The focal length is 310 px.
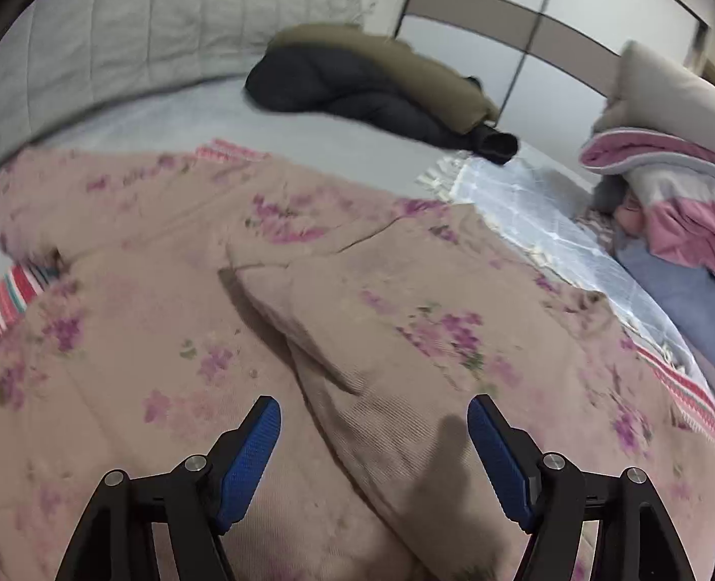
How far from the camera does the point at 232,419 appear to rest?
0.132m

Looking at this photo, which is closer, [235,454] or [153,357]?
[235,454]

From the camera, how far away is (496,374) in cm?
16.6

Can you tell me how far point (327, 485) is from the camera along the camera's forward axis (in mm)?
122

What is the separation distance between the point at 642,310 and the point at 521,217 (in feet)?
0.845

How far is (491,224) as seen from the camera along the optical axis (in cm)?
38.1

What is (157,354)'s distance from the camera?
141 mm

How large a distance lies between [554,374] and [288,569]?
196mm

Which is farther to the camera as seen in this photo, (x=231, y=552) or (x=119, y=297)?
(x=119, y=297)

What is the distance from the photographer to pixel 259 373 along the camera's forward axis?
6.03 inches

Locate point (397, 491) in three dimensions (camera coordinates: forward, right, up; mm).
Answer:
(113, 16, -86)

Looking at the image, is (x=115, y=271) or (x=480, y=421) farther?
(x=115, y=271)

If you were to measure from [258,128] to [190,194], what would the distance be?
11.72 inches

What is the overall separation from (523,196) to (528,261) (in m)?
0.224

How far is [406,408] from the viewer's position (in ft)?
0.426

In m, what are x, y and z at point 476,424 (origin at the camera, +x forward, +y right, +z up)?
(0.102, 0.044, -0.049)

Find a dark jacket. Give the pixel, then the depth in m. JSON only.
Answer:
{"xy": [353, 94], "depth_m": 0.563}

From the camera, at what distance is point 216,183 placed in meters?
0.262
